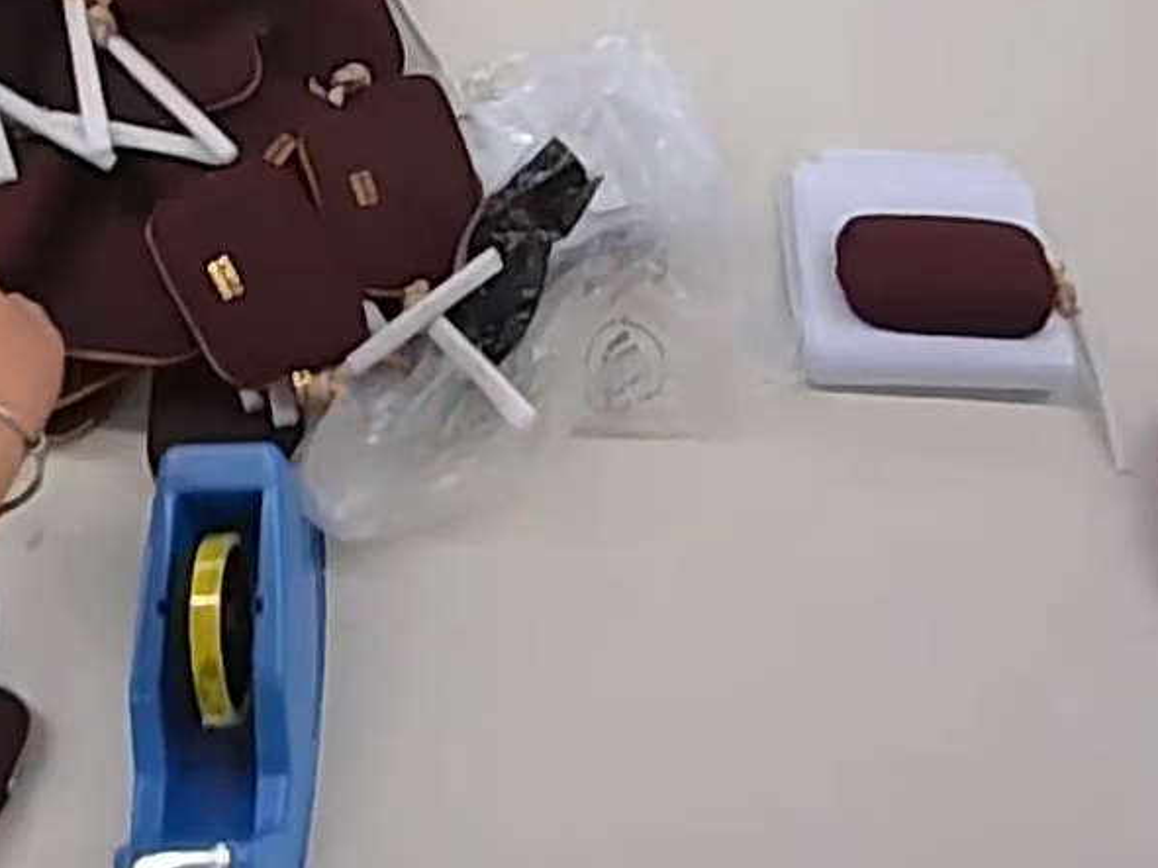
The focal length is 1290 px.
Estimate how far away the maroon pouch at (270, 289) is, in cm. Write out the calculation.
Edge pixels: (209, 170), (310, 373)
Real size ≈ 11.8 cm
Size in pixels = √((310 − 209)² + (373 − 170)²) = 227 px
Depth = focal length × real size / size in pixels = 1290 × 11.8 / 227 = 67.1 cm
